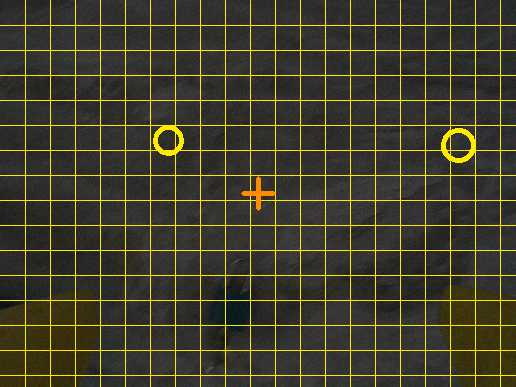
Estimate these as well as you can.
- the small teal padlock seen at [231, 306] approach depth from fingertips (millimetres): 98
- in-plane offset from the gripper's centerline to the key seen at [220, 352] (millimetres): 31 left, 131 down
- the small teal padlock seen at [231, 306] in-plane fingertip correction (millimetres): 24 left, 105 down
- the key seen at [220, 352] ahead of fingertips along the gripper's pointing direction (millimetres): 83
